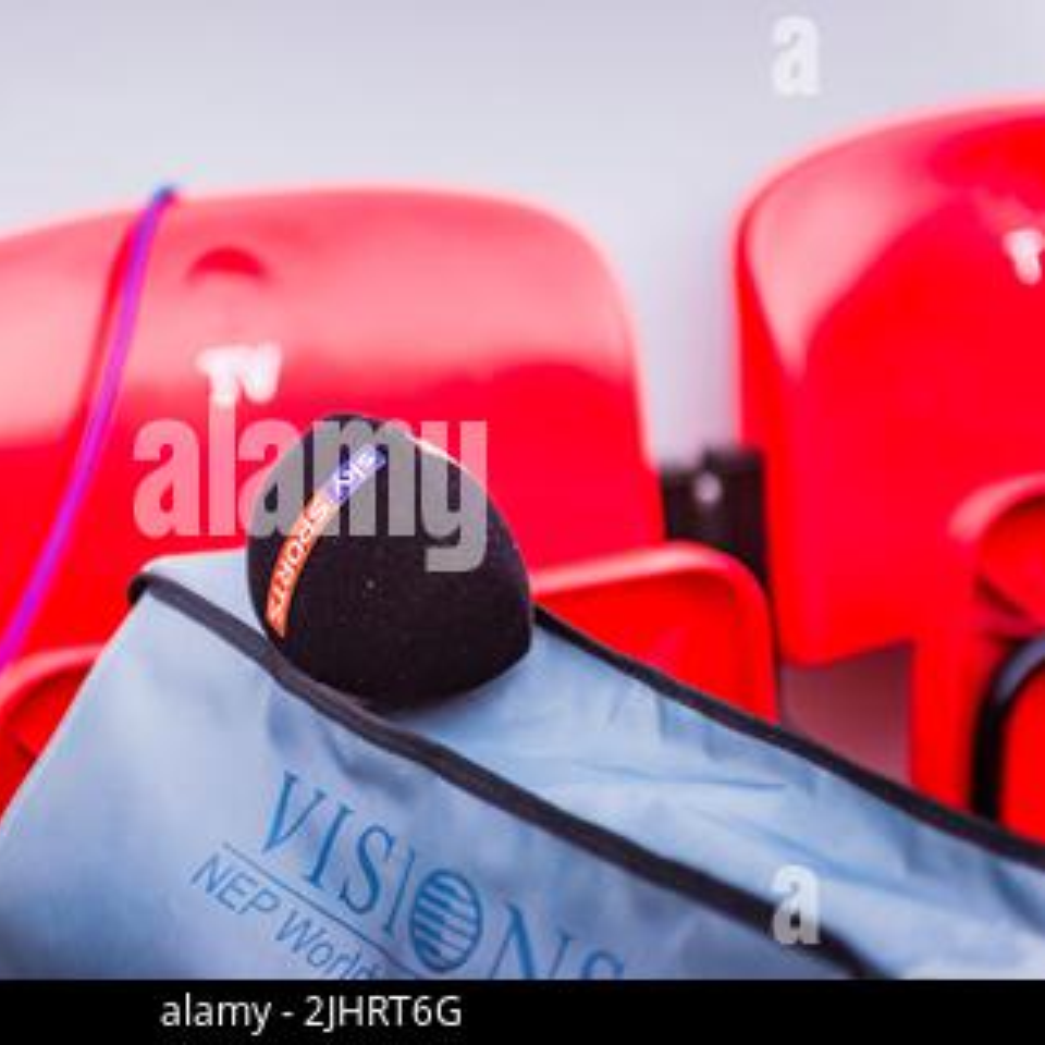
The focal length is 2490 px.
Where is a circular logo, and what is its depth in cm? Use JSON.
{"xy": [445, 922], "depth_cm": 93.8}
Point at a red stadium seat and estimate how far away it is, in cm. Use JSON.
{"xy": [210, 373], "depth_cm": 129.3}
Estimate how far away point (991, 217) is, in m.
1.434
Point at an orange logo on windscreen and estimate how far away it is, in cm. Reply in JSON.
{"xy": [315, 530], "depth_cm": 100.1}
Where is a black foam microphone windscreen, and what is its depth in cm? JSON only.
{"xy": [386, 566], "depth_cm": 99.1}
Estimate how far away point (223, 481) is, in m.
1.285
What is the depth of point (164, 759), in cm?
102.4
